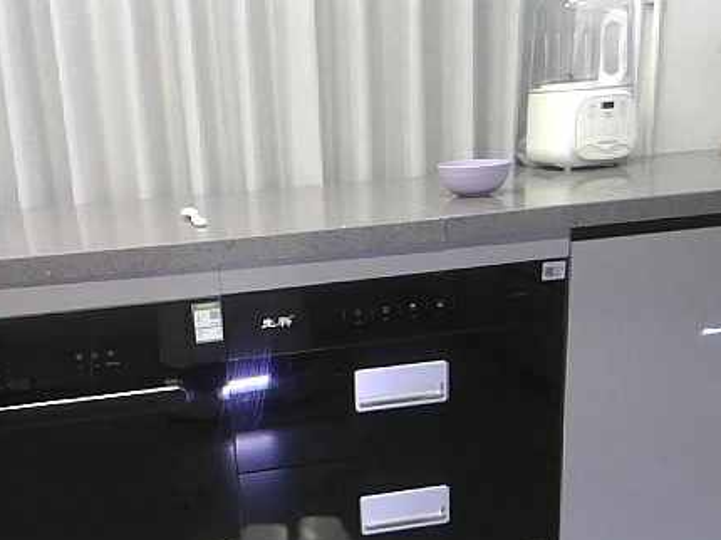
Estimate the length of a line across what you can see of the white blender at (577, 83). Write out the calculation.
Physical size ≈ 22.3 cm
Edges: (529, 83), (632, 83)
Size in pixels = 632 - 529 = 103 px
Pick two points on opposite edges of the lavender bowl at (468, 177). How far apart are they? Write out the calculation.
Physical size ≈ 11.2 cm
Edges: (442, 179), (507, 176)
Size in pixels = √((507 - 442)² + (179 - 176)²) = 65 px
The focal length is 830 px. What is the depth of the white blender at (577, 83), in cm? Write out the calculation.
Depth = focal length × physical size / size in pixels = 830 × 22.3 / 103 = 179.7 cm
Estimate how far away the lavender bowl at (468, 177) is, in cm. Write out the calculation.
Depth = focal length × physical size / size in pixels = 830 × 11.2 / 65 = 143.0 cm
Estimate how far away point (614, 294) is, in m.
1.40
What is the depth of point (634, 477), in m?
1.53
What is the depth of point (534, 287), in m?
1.38
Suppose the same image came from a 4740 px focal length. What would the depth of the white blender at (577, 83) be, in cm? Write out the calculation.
Depth = focal length × physical size / size in pixels = 4740 × 22.3 / 103 = 1026.2 cm
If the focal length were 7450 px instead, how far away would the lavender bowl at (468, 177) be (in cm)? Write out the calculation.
Depth = focal length × physical size / size in pixels = 7450 × 11.2 / 65 = 1283.7 cm
